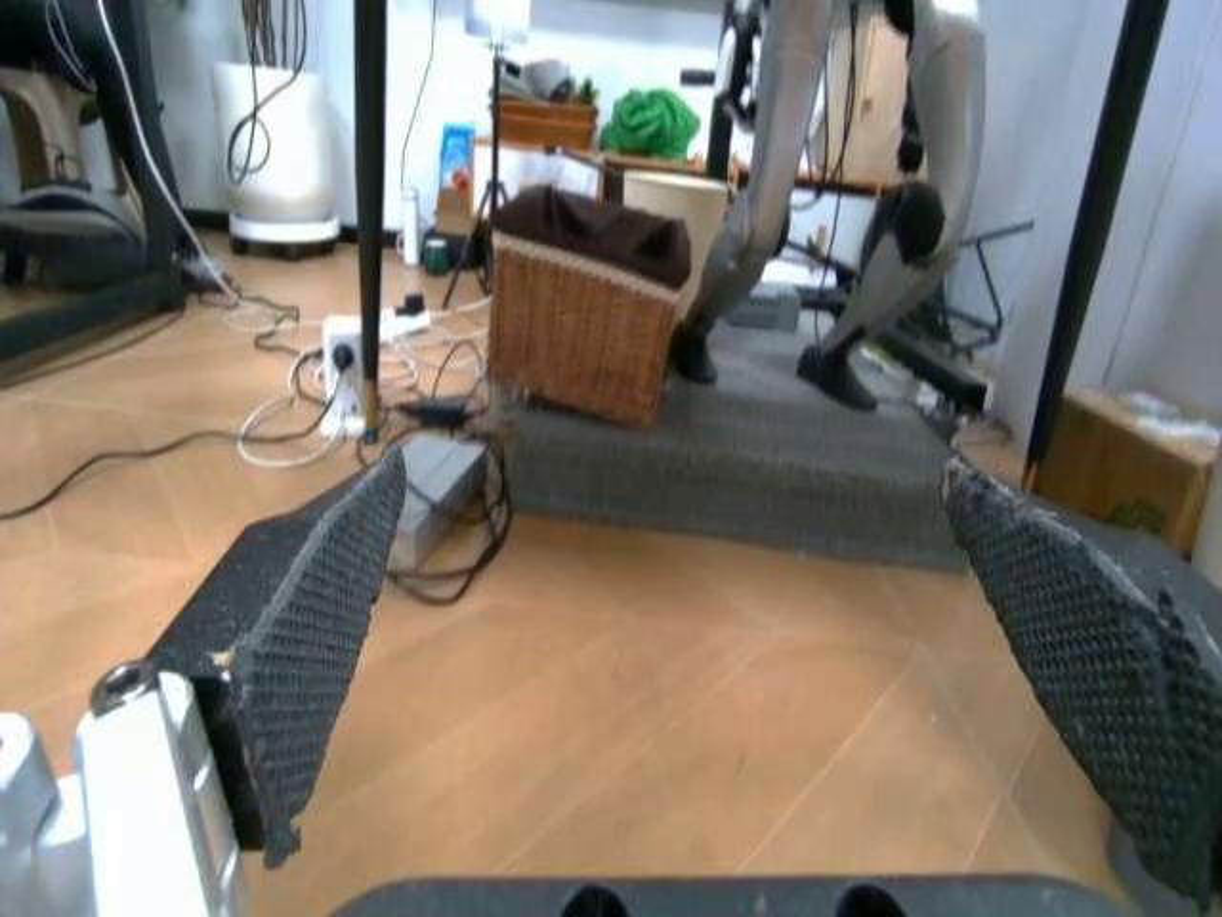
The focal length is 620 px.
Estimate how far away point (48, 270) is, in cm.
160.5
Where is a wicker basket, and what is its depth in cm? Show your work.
Position in the image: (583, 325)
Opposite edges: (493, 309), (666, 357)
Apparent span = √((666 - 493)² + (357 - 309)²) = 180 px
True span ≈ 28.8 cm
Distance = focal length · true span / apparent span = 620 · 28.8 / 180 = 99.2 cm
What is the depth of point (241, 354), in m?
1.491
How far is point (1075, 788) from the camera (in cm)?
67.5
